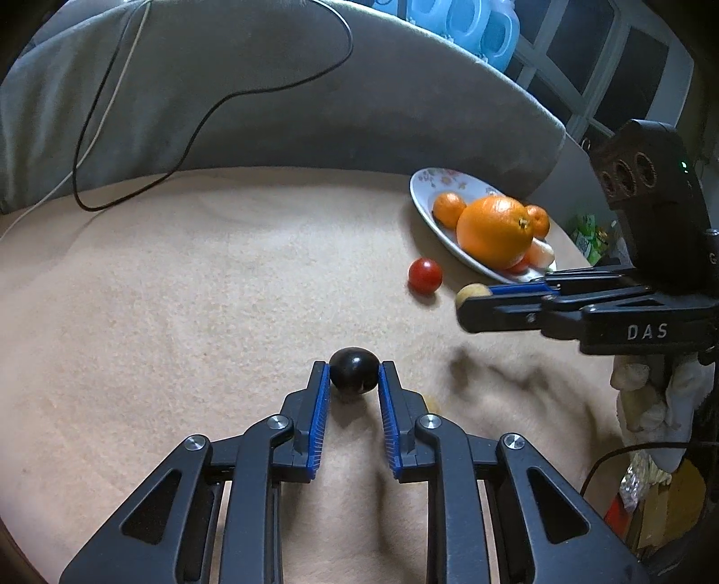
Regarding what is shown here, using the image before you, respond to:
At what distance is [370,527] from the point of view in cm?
9.1

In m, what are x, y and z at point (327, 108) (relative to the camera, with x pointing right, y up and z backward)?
(-0.026, 0.185, -0.223)

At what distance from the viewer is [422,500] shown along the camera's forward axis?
10.3 cm

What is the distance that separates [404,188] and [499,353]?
0.209 metres

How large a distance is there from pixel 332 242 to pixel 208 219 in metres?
0.098

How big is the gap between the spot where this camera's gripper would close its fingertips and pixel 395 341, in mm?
41

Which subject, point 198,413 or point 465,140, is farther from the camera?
point 465,140

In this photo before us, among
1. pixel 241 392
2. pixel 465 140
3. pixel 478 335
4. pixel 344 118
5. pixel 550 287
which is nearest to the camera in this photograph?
pixel 241 392

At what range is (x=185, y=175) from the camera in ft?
0.687

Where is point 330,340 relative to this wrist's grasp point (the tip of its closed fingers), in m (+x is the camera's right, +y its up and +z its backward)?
(-0.013, 0.012, -0.020)

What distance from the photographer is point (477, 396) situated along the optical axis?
0.150 metres

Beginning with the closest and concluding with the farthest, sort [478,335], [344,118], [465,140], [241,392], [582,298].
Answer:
[582,298]
[241,392]
[478,335]
[344,118]
[465,140]

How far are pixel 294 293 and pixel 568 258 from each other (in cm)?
40.7

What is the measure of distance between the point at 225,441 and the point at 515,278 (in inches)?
9.40

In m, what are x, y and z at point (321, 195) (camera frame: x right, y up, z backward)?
(-0.031, 0.094, -0.239)

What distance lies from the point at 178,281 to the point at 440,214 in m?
0.225

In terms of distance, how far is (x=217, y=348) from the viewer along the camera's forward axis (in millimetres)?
128

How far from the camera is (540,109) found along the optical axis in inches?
10.65

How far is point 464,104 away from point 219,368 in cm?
35.5

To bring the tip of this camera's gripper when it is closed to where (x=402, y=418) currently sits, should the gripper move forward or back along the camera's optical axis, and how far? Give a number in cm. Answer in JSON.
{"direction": "back", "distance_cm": 5.0}

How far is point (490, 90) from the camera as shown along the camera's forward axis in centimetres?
23.8

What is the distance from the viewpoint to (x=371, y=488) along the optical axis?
10.4 centimetres

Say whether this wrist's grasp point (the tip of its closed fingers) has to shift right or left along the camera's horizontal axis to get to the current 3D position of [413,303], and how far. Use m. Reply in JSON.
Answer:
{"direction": "right", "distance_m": 0.040}

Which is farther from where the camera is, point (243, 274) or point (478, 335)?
point (478, 335)

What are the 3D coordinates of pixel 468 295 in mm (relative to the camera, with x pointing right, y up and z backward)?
(61, 2, -141)

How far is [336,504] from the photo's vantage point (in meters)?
0.096

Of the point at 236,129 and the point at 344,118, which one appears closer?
the point at 236,129
